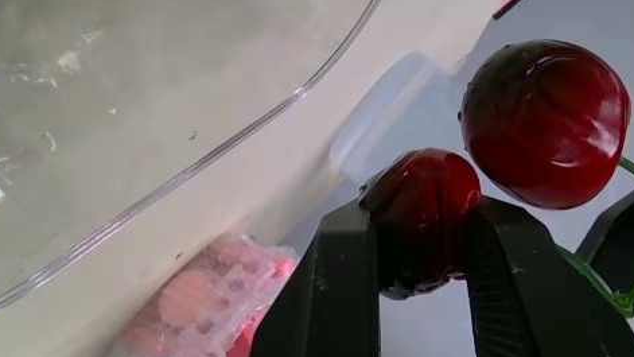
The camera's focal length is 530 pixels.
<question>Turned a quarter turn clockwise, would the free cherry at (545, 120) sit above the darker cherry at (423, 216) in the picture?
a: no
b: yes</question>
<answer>a</answer>
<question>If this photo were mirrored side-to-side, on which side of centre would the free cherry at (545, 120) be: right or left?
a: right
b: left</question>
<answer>b</answer>
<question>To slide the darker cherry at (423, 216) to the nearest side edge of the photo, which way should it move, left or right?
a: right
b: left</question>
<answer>a</answer>
